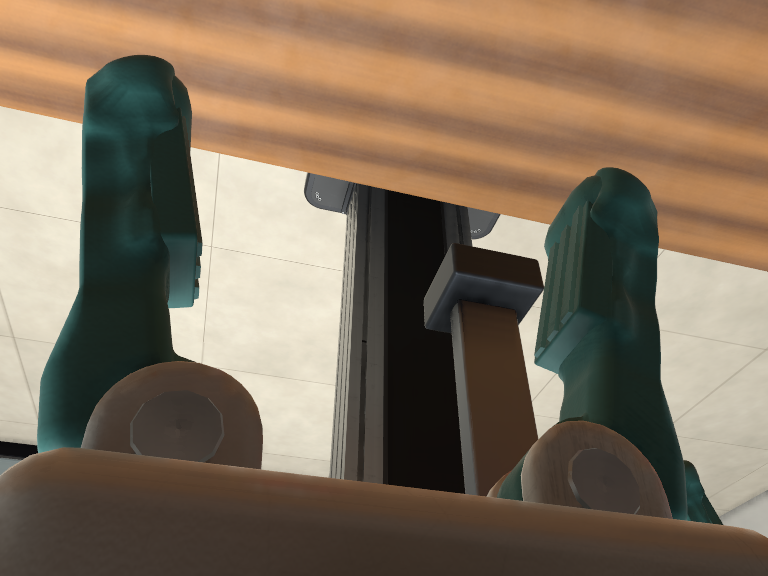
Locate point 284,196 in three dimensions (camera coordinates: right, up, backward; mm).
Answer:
(-251, 231, -1550)

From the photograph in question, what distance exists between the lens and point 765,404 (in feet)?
7.530

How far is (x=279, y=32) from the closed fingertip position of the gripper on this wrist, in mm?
351

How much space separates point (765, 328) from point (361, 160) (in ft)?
6.252

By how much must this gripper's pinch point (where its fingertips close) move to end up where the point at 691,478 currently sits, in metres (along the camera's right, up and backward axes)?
(0.132, -0.107, -0.144)

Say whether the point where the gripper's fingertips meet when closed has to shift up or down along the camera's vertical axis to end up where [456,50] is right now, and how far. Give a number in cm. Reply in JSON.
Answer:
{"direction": "up", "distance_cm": 14.4}

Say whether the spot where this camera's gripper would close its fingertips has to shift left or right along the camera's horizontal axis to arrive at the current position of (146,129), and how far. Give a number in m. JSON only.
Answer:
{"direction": "left", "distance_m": 0.037}

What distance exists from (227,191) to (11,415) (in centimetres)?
153.8

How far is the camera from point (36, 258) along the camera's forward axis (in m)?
1.724

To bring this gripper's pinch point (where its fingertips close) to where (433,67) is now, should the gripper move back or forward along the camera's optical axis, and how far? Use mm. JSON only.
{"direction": "forward", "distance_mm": 326}

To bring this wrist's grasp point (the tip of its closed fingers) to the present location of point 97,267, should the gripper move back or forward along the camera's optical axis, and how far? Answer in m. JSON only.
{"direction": "back", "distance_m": 0.043}

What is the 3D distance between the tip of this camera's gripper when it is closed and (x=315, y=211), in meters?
1.488

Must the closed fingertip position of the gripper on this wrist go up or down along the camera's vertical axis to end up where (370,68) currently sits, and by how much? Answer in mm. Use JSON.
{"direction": "up", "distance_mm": 135}

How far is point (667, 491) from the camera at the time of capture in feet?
0.258

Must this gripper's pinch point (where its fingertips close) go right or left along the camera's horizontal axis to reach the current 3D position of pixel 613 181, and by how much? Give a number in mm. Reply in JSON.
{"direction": "right", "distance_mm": 42}

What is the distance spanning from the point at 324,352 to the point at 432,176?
1586 mm

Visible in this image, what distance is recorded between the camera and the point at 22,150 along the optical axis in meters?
1.449

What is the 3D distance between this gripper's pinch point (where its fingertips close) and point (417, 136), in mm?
384

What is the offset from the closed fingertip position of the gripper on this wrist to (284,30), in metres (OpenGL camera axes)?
(-0.069, 0.154, -0.306)

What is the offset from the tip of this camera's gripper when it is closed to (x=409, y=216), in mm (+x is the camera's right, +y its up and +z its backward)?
(46, 106, -1004)
